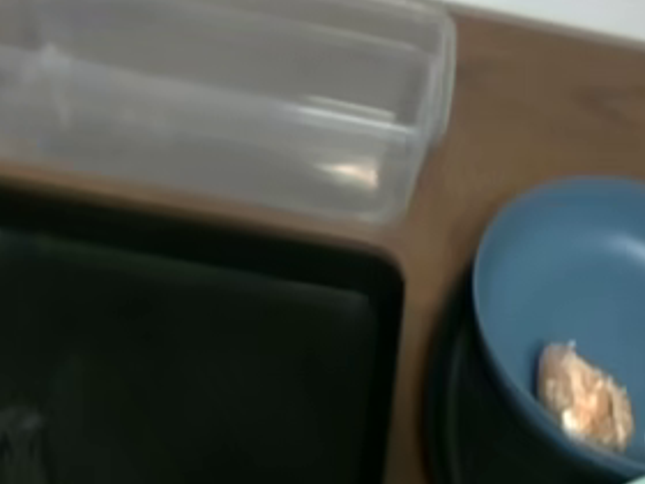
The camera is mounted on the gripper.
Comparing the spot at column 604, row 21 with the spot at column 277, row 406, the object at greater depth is the spot at column 604, row 21.
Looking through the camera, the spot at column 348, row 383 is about 17.0 inches away.
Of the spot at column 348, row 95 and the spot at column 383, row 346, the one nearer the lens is the spot at column 383, row 346.
